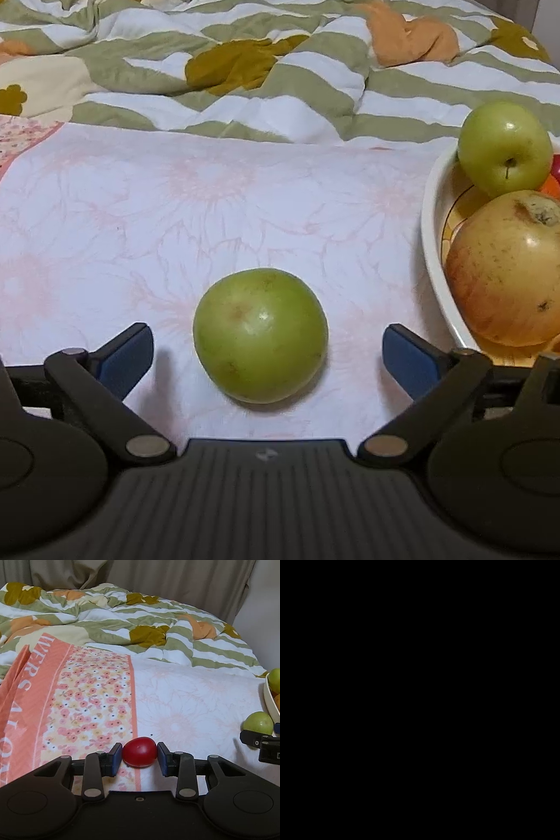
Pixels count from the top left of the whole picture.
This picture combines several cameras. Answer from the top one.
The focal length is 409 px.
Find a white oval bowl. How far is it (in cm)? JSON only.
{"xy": [437, 247], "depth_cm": 16.9}
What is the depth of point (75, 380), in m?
0.08
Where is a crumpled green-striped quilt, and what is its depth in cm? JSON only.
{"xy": [179, 34], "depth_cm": 64.6}
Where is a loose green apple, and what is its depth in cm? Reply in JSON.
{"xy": [260, 335], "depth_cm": 13.6}
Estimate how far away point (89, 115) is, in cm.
54.6
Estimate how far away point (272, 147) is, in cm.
27.4
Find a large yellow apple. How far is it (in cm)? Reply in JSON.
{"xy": [521, 265], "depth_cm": 13.6}
